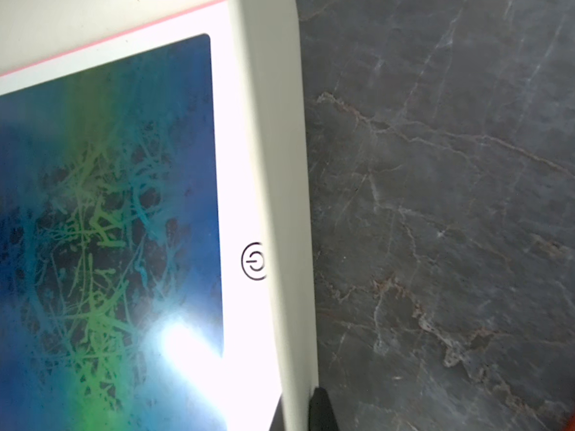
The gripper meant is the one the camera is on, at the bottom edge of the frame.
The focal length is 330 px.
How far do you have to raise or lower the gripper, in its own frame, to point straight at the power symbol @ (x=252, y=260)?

up: 0.022 metres

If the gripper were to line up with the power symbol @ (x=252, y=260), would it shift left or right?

left

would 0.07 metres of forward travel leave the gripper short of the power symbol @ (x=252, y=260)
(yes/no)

no

